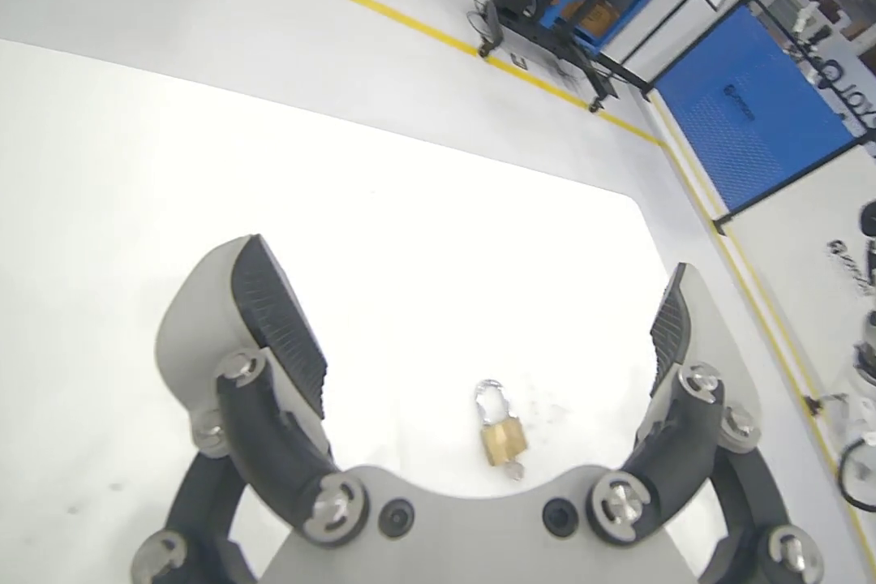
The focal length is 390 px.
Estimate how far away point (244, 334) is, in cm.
8.4
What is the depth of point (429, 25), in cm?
197.1
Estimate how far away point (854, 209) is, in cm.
236.5
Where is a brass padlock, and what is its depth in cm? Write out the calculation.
Location: (501, 432)
Opposite edges: (486, 379), (515, 478)
Size in the image = √((515 − 486)² + (478 − 379)²) = 103 px
True size ≈ 9.8 cm
Distance from the camera = focal length × true size / size in the image = 390 × 9.8 / 103 = 37.1 cm
